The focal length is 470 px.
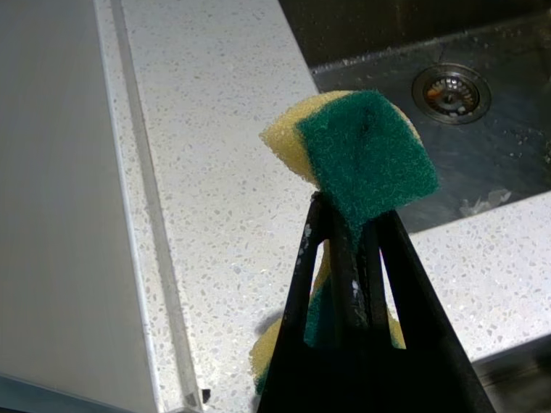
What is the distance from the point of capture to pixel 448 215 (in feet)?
1.869

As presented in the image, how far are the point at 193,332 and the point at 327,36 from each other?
1.659ft

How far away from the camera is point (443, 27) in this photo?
713 millimetres

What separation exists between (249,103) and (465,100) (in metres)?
0.408

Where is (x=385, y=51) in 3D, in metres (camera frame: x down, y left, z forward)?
(-0.234, -0.167, 0.714)

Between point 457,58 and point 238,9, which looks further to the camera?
point 457,58

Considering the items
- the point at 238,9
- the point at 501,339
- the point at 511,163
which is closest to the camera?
the point at 501,339

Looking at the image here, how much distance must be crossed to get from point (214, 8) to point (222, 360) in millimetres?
304

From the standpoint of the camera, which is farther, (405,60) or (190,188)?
(405,60)

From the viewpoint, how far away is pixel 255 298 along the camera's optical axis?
316 millimetres

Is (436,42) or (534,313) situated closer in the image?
(534,313)

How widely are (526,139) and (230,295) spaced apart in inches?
19.97

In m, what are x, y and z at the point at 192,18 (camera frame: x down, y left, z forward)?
(-0.165, 0.072, 0.427)

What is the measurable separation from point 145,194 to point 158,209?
0.027m

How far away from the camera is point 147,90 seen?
0.399 m

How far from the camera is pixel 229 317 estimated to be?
1.023ft

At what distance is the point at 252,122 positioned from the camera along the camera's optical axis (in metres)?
0.377

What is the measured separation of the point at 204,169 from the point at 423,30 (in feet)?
1.641

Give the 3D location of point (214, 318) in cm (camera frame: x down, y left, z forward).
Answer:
(7.4, 3.9, 31.3)

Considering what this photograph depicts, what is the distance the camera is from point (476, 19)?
71.2cm

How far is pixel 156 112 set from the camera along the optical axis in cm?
39.0

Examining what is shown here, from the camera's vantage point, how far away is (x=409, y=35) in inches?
27.94

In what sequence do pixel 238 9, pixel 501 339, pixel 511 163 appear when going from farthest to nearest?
pixel 511 163 → pixel 238 9 → pixel 501 339
